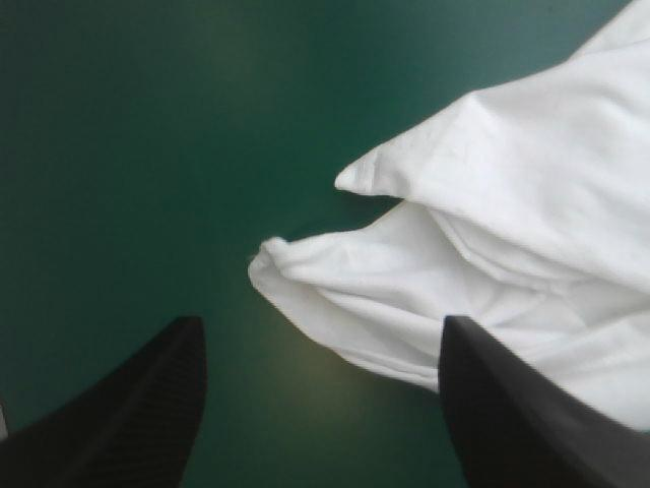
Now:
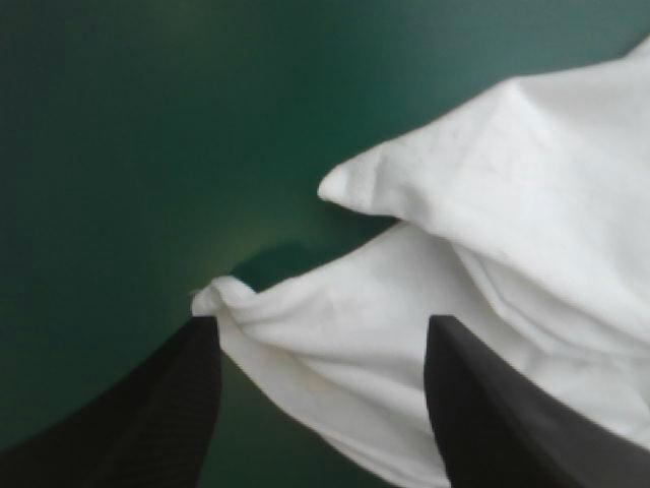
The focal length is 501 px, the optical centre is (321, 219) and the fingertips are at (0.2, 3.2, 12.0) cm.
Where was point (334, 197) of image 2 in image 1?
[346, 187]
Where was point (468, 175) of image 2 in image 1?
[437, 160]
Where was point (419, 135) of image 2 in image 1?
[404, 137]
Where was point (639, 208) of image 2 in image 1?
[560, 173]
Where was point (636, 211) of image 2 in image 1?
[558, 176]
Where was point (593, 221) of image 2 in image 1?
[527, 184]
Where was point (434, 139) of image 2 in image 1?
[413, 139]
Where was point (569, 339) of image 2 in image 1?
[515, 269]
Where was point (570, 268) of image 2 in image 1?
[510, 217]
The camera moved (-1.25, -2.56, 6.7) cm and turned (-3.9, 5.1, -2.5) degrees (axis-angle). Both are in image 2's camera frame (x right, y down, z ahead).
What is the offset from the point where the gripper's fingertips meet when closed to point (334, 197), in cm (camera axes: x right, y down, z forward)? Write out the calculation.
In image 1: (346, 187)
Lens distortion: small
Without the rotation = (346, 187) rotated by (3.9, -5.1, 2.5) degrees = (304, 153)
Shift in y = 153 - 197 = -44 px
Pixels from centre = 153 - 219 = -66 px
Depth = (focal length * move down - pixels from centre * move ahead) / shift = (501 * (-2.56) - (-66) * 6.7) / (-44) = (-1282.56 - (-442.2)) / (-44) = -840.36 / (-44) = 19.1 cm
Right of the camera = (x - centre x) * depth / focal length = (334 - 321) * 19.1 / 501 = 0.5 cm
Down from the camera = (y - centre y) * depth / focal length = (197 - 219) * 19.1 / 501 = -0.8 cm
From the fingertips = (right, down, depth) - fingertips = (0.5, -0.8, 19.1) - (0.2, 3.2, 12.0) = (0.3, -4.0, 7.1) cm
Between the fingers? no
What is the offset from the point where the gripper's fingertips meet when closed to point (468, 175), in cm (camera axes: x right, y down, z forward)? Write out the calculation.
In image 1: (437, 160)
Lens distortion: small
Without the rotation = (437, 160) rotated by (3.9, -5.1, 2.5) degrees = (395, 131)
Shift in x = 395 - 468 = -73 px
Pixels from centre = 395 - 321 = 74 px
Depth = (focal length * move right - pixels from centre * move ahead) / shift = (501 * (-1.25) - 74 * 6.7) / (-73) = (-626.25 - 495.8) / (-73) = -1122.05 / (-73) = 15.4 cm
Right of the camera = (x - centre x) * depth / focal length = (468 - 321) * 15.4 / 501 = 4.5 cm
Down from the camera = (y - centre y) * depth / focal length = (175 - 219) * 15.4 / 501 = -1.4 cm
From the fingertips = (right, down, depth) - fingertips = (4.5, -1.4, 15.4) - (0.2, 3.2, 12.0) = (4.3, -4.6, 3.4) cm
Between the fingers? no
